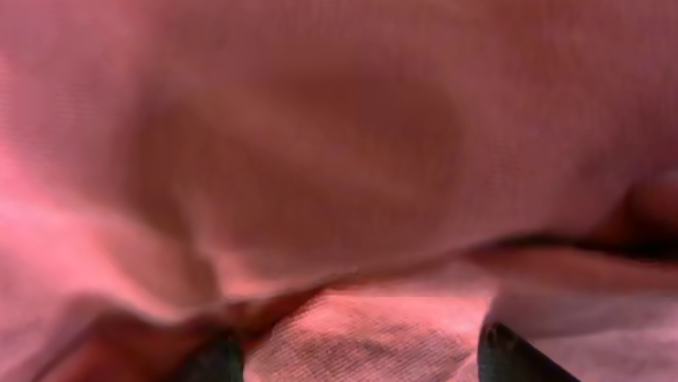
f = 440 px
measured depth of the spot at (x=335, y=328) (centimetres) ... 10
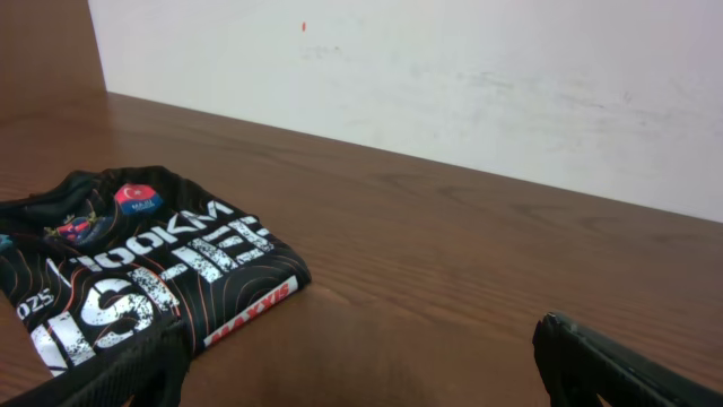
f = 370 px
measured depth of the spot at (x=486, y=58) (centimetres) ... 54
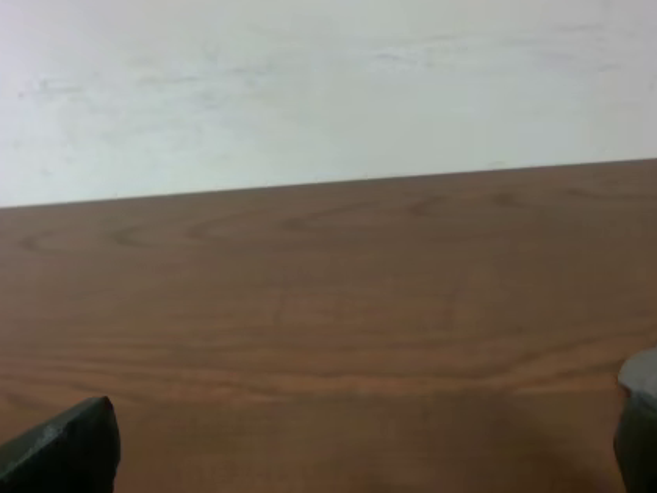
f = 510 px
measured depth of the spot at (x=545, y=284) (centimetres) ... 38
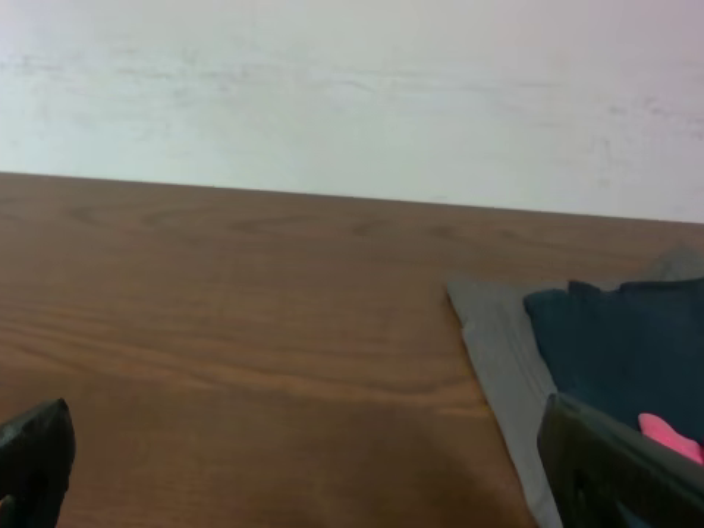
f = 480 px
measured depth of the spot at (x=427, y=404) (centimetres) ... 33
